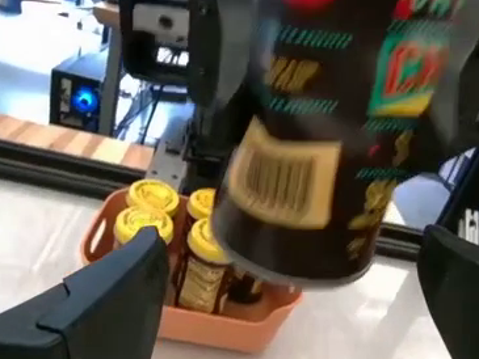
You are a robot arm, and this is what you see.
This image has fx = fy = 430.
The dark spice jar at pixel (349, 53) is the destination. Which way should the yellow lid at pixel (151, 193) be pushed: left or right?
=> right
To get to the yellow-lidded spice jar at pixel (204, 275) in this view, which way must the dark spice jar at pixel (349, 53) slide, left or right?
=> left
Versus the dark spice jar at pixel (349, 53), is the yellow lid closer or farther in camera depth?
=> farther
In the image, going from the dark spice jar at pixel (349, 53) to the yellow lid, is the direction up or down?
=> down
